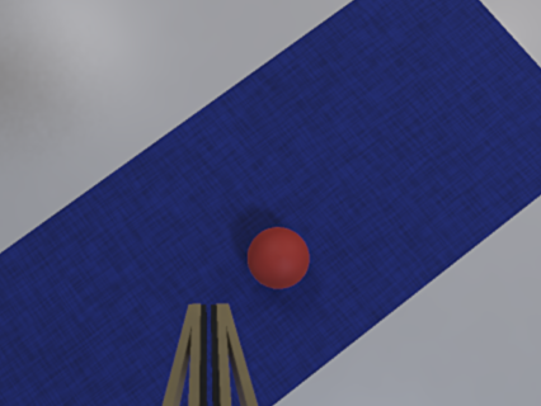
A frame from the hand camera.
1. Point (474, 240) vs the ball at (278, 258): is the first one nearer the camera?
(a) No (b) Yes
a
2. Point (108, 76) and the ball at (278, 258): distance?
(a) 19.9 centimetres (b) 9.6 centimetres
a
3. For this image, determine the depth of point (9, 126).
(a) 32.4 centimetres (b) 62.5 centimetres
a
